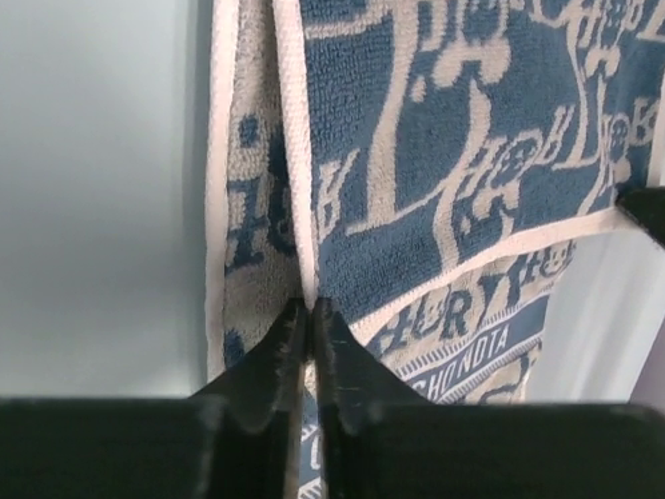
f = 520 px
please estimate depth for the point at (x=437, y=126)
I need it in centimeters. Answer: around 16.6 centimeters
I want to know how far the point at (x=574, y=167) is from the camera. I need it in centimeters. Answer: around 25.0 centimeters
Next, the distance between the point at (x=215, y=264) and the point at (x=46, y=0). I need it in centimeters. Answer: around 6.4 centimeters
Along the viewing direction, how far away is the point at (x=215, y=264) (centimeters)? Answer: around 12.5 centimeters
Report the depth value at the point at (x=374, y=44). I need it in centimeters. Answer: around 13.4 centimeters
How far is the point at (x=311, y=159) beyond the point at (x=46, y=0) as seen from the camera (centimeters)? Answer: around 4.7 centimeters
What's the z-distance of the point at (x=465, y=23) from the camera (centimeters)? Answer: around 15.8 centimeters
